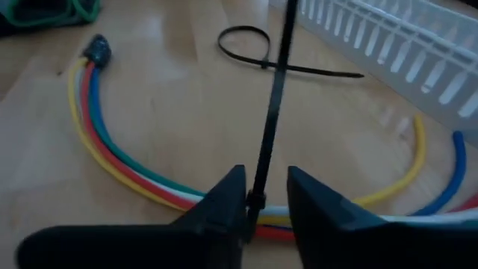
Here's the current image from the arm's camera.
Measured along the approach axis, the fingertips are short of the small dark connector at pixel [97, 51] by 15 cm.
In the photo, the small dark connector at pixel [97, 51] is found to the left of the gripper.
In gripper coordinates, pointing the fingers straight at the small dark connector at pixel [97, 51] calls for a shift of 15 cm left and 5 cm up.
